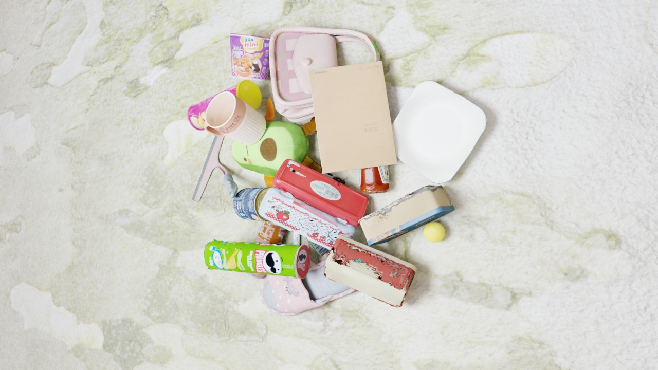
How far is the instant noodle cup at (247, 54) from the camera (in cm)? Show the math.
Edges: (249, 35), (249, 79)
Real size across the view ≈ 10.2 cm
Apparent size = 79 - 35 = 44 px
Focal length ≈ 470 px
Depth = focal length × real size / apparent size = 470 × 10.2 / 44 = 109.0 cm
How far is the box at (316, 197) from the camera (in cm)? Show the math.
Edges: (278, 170), (364, 213)
Real size across the view ≈ 20.1 cm
Apparent size = √((364 - 278)² + (213 - 170)²) = 96 px
Depth = focal length × real size / apparent size = 470 × 20.1 / 96 = 98.4 cm
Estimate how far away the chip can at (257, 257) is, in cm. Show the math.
Edges: (203, 255), (311, 261)
Real size across the view ≈ 23.6 cm
Apparent size = √((311 - 203)² + (261 - 255)²) = 108 px
Depth = focal length × real size / apparent size = 470 × 23.6 / 108 = 102.7 cm
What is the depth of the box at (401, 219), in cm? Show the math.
Edges: (364, 234), (447, 195)
Real size across the view ≈ 17.7 cm
Apparent size = √((447 - 364)² + (234 - 195)²) = 92 px
Depth = focal length × real size / apparent size = 470 × 17.7 / 92 = 90.4 cm
